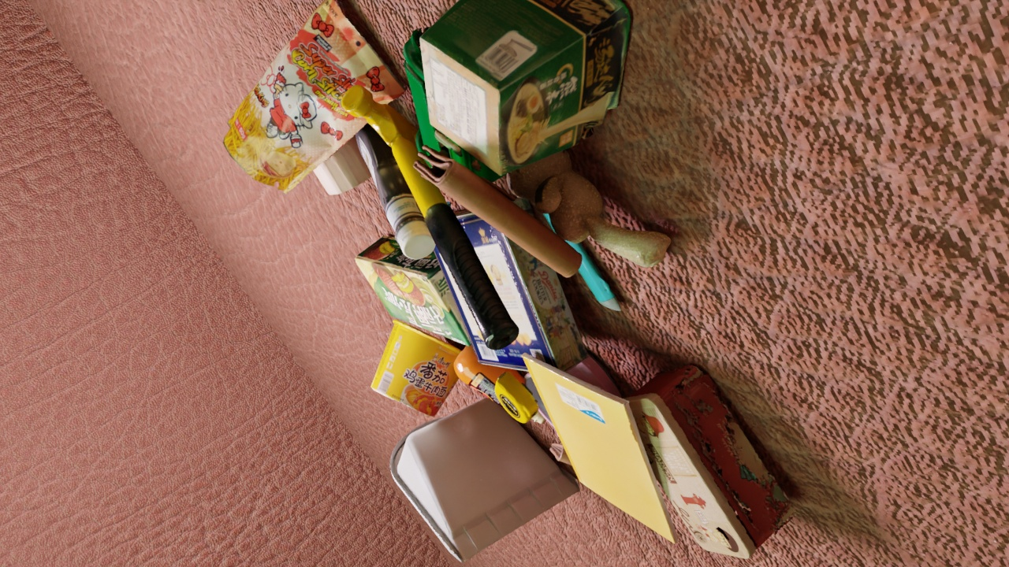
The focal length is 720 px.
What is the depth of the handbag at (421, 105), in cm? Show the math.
Opposite edges: (412, 31), (494, 181)
True size ≈ 15.4 cm
Size in pixels = √((494 - 412)² + (181 - 31)²) = 171 px
Distance from the camera = focal length · true size / size in pixels = 720 · 15.4 / 171 = 64.8 cm
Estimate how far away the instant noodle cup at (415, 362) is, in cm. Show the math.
Opposite edges: (384, 349), (457, 380)
True size ≈ 12.1 cm
Size in pixels = √((457 - 384)² + (380 - 349)²) = 79 px
Distance from the camera = focal length · true size / size in pixels = 720 · 12.1 / 79 = 110.3 cm
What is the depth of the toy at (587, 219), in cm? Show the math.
Opposite edges: (529, 164), (654, 266)
True size ≈ 13.3 cm
Size in pixels = √((654 - 529)² + (266 - 164)²) = 161 px
Distance from the camera = focal length · true size / size in pixels = 720 · 13.3 / 161 = 59.5 cm
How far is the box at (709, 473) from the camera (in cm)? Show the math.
Opposite edges: (651, 379), (758, 547)
True size ≈ 18.7 cm
Size in pixels = √((758 - 651)² + (547 - 379)²) = 199 px
Distance from the camera = focal length · true size / size in pixels = 720 · 18.7 / 199 = 67.7 cm
